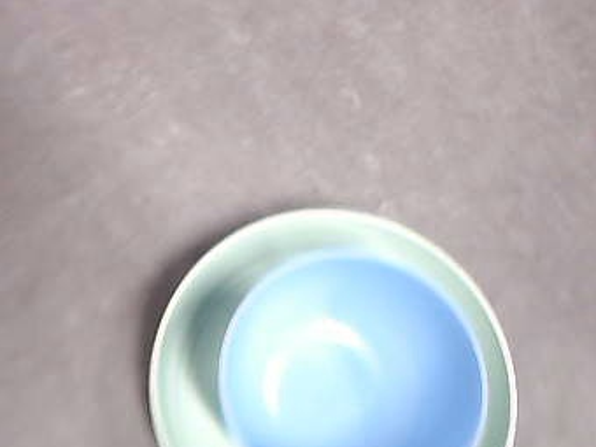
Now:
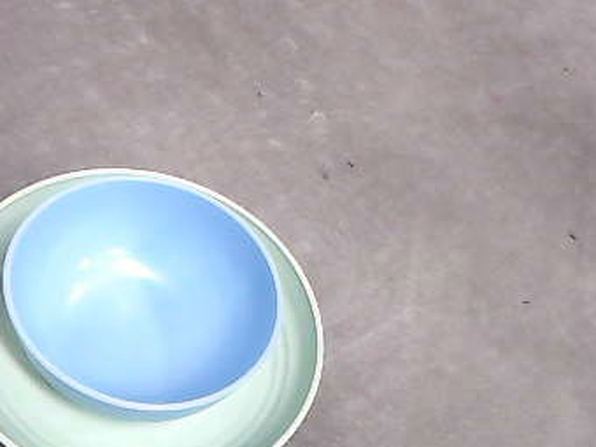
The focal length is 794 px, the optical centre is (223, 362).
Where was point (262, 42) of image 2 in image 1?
[319, 103]
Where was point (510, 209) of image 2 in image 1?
out of view
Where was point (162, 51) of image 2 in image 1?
[200, 143]
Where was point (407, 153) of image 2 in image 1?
[492, 246]
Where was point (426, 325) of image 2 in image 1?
out of view
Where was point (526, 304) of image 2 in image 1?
out of view
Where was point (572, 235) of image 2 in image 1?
out of view
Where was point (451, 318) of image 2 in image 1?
out of view
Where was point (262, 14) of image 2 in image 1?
[318, 56]
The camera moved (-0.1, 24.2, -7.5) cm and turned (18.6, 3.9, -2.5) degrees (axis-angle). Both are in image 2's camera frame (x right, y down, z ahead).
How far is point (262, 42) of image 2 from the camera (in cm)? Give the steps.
Same point in image 1: (319, 103)
Lens distortion: small
With the camera's turn undone = (319, 103) rotated by (-18.6, -3.9, 2.5) degrees = (266, 373)
Parallax in y = 373 − 42 = 331 px
Pixels from centre = 373 − 362 = 11 px
Depth = (focal length × move down − pixels from centre × move ahead) / parallax = (794 × 24.2 − 11 × (-7.5)) / 331 = (19214.8 − (-82.5)) / 331 = 19297.3 / 331 = 58.3 cm
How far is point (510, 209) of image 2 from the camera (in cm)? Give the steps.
Same point in image 1: out of view, so can't triangulate
Depth by eye ≈ 55.6 cm
